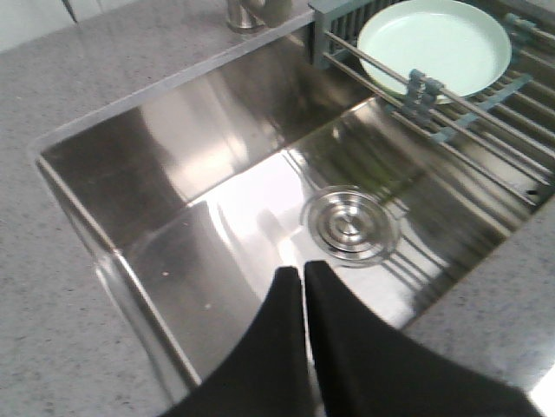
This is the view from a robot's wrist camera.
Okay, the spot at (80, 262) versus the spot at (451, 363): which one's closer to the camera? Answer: The nearer to the camera, of the spot at (80, 262) and the spot at (451, 363), is the spot at (451, 363).
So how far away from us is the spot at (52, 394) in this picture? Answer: From where the picture was taken, the spot at (52, 394) is about 26.7 cm away.
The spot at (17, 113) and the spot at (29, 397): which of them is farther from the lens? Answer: Between the spot at (17, 113) and the spot at (29, 397), the more distant from the lens is the spot at (17, 113).
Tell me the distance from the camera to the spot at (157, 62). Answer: The spot at (157, 62) has a depth from the camera of 48.1 cm.
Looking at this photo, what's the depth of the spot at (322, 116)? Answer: The camera is separated from the spot at (322, 116) by 65.2 cm.
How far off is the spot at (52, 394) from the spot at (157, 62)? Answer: The direct distance between the spot at (157, 62) and the spot at (52, 394) works out to 34.4 cm.
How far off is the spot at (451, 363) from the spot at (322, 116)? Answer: Straight-line distance, the spot at (322, 116) to the spot at (451, 363): 60.6 cm.
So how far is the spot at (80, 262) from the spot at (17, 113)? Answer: The Euclidean distance from the spot at (80, 262) to the spot at (17, 113) measures 20.5 cm.
